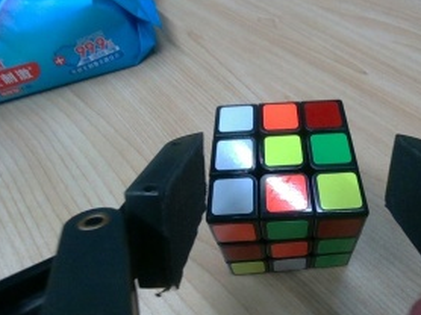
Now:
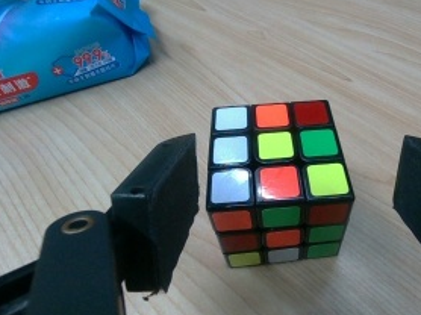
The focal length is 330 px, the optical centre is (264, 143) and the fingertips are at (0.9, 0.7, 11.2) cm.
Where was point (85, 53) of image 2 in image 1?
[88, 43]
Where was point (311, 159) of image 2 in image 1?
[321, 167]
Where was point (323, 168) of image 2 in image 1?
[334, 178]
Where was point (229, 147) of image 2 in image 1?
[233, 151]
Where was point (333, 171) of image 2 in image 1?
[346, 182]
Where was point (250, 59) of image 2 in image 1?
[260, 49]
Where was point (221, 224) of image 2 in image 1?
[223, 236]
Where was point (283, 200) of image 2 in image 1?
[290, 213]
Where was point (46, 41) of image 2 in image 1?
[47, 30]
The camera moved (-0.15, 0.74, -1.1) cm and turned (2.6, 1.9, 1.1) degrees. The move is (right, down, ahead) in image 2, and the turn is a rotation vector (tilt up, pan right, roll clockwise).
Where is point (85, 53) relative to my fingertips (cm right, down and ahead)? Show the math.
In image 1: (88, 43)
Lens distortion: small
Corrected for the turn = (88, 43) rotated by (-2.6, -1.9, -1.1) degrees = (74, 61)
Shift in x = 74 - 85 = -11 px
Pixels from centre = 74 - 264 = -190 px
Depth = (focal length * move right - pixels from centre * move ahead) / shift = (330 * (-0.15) - (-190) * (-1.1)) / (-11) = (-49.5 - 209) / (-11) = -258.5 / (-11) = 23.5 cm
Right of the camera = (x - centre x) * depth / focal length = (85 - 264) * 23.5 / 330 = -12.7 cm
Down from the camera = (y - centre y) * depth / focal length = (53 - 143) * 23.5 / 330 = -6.4 cm
Offset = (right, down, depth) - fingertips = (-12.7, -6.4, 23.5) - (0.9, 0.7, 11.2) = (-13.6, -7.1, 12.3) cm
Is that point where the fingertips would close? no
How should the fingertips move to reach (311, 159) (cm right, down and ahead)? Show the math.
In image 1: (321, 167)
Lens distortion: small
Corrected for the turn = (321, 167) rotated by (-2.6, -1.9, -1.1) degrees = (311, 181)
Shift in y = 181 - 159 = 22 px
Pixels from centre = 181 - 143 = 38 px
Depth = (focal length * move down - pixels from centre * move ahead) / shift = (330 * 0.74 - 38 * (-1.1)) / 22 = (244.2 - (-41.8)) / 22 = 286 / 22 = 13.0 cm
Right of the camera = (x - centre x) * depth / focal length = (311 - 264) * 13.0 / 330 = 1.9 cm
Down from the camera = (y - centre y) * depth / focal length = (159 - 143) * 13.0 / 330 = 0.6 cm
Offset = (right, down, depth) - fingertips = (1.9, 0.6, 13.0) - (0.9, 0.7, 11.2) = (1.0, -0.1, 1.8) cm
Is that point where the fingertips would close? no
